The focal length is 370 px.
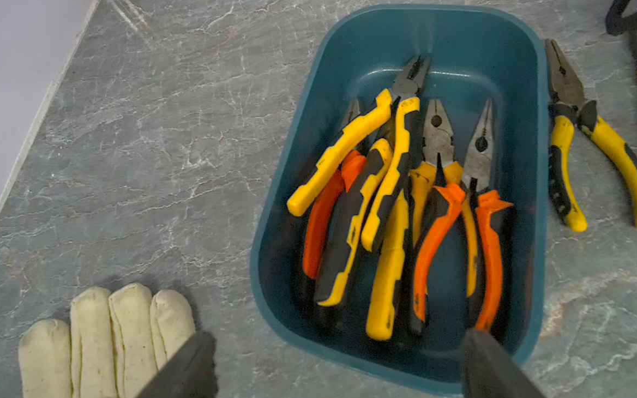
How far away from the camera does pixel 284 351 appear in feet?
0.920

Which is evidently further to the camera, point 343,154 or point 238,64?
point 238,64

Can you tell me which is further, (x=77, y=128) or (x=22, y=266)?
(x=77, y=128)

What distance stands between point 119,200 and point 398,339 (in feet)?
0.918

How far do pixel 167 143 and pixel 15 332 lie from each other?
19.4 cm

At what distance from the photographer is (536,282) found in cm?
19.6

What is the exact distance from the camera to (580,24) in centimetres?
30.9

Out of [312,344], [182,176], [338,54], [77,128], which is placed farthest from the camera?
[77,128]

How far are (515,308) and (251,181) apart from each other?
221mm

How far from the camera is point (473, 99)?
308 mm

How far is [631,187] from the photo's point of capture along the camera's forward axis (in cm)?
24.8

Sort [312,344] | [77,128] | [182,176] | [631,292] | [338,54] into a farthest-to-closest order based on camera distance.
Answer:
[77,128] → [182,176] → [338,54] → [631,292] → [312,344]

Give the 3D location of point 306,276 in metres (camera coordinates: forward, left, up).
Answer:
(0.270, 0.008, -0.049)

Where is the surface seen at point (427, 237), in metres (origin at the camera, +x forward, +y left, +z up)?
(0.248, -0.073, -0.023)

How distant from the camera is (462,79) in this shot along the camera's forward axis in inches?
12.38

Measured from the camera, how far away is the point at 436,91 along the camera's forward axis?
1.046ft

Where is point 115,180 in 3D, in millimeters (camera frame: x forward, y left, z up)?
(375, 202, 20)

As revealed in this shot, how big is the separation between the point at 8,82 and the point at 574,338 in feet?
1.991

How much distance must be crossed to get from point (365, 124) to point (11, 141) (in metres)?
0.426

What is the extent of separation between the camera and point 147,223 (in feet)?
1.136

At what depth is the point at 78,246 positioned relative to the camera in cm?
35.7

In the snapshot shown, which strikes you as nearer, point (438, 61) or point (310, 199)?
point (310, 199)

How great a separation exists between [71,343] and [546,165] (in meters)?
0.364
